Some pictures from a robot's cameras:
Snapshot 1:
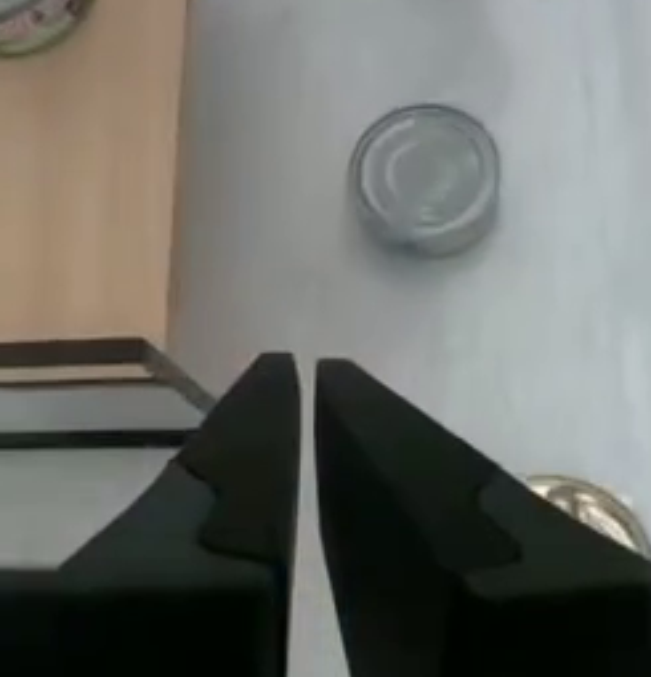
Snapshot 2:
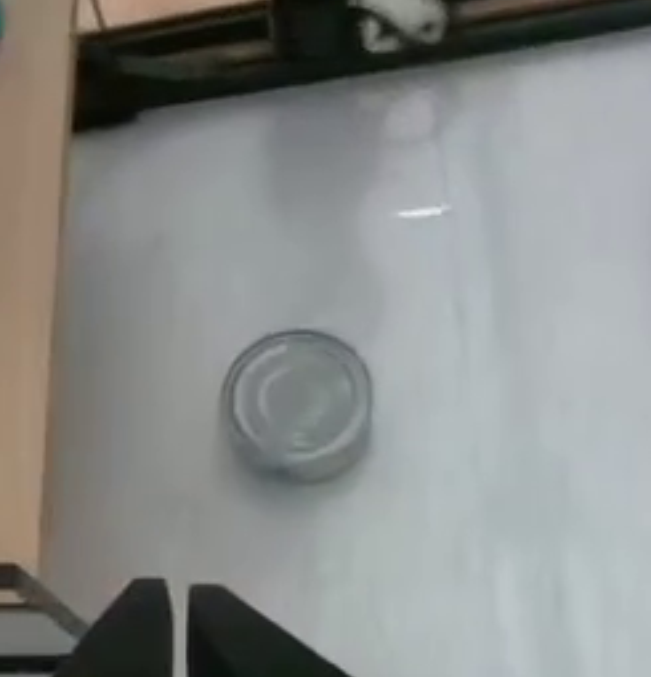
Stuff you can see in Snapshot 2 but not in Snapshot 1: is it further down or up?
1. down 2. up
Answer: 2
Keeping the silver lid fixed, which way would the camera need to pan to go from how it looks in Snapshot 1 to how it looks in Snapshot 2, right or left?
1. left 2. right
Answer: 2
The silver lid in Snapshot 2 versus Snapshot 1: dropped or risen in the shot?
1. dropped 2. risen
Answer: 1
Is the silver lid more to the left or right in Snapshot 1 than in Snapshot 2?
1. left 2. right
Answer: 2
